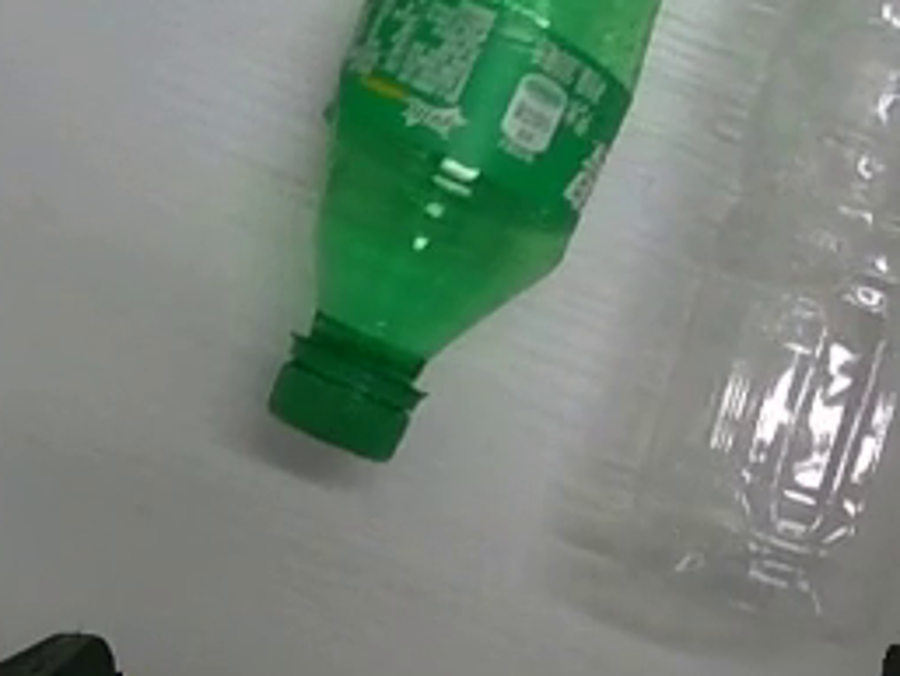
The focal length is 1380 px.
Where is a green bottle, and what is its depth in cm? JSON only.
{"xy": [499, 50], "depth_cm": 26.5}
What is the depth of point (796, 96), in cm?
33.3
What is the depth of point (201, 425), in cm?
32.7
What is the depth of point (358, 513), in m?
0.337
